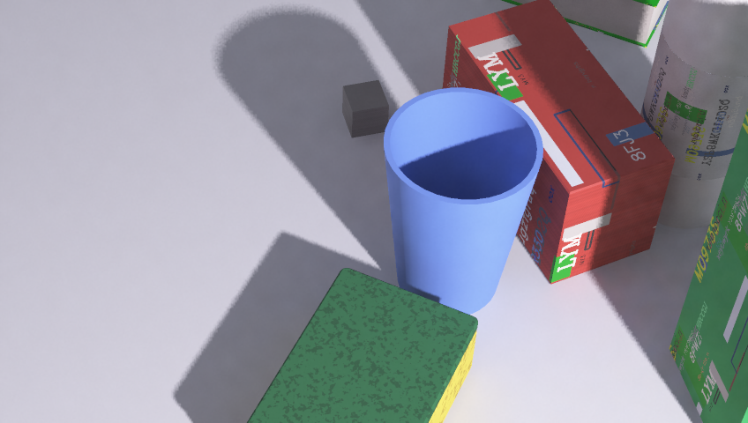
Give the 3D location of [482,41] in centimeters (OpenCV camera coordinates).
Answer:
(5.8, -9.0, 78.0)

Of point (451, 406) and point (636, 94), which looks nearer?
point (451, 406)

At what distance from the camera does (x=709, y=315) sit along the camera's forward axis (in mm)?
685

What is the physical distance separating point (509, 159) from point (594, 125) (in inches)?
2.00

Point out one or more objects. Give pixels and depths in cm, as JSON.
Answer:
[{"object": "box", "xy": [581, 134], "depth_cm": 73.8}, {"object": "cube", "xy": [365, 108], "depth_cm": 81.7}]

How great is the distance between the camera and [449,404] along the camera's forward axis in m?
0.707

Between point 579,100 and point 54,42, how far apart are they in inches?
12.72

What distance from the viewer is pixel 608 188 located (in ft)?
2.373

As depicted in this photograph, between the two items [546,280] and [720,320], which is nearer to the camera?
[720,320]

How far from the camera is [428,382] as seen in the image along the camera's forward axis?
2.225 ft

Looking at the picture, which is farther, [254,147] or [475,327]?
[254,147]

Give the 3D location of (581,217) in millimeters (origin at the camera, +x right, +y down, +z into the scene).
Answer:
(104, 3, 732)

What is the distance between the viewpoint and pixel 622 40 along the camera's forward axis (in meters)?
0.892

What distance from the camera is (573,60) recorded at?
0.773 metres

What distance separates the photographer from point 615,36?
2.930 ft

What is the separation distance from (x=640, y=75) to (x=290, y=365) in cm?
31.5

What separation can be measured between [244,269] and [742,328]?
0.260 meters

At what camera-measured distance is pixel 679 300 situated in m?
0.764
